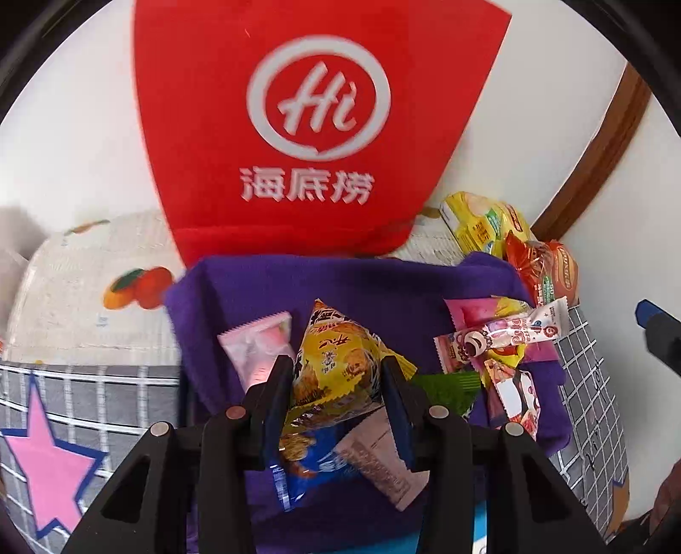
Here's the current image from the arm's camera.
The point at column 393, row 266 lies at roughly 22.2 centimetres from the camera.
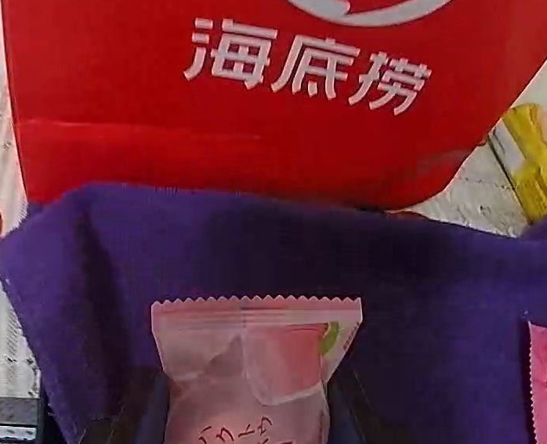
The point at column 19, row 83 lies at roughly 15.4 centimetres from the camera.
